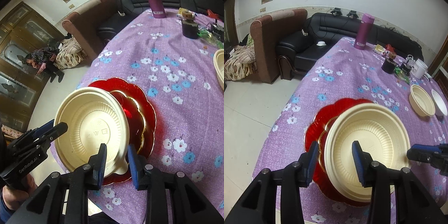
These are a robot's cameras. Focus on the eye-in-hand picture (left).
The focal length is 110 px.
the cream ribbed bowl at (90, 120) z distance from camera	19.5 cm.
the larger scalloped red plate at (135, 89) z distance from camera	17.7 cm.
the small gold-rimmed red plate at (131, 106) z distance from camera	18.9 cm.
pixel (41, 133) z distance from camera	17.0 cm.
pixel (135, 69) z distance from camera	24.1 cm.
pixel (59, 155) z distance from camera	16.6 cm.
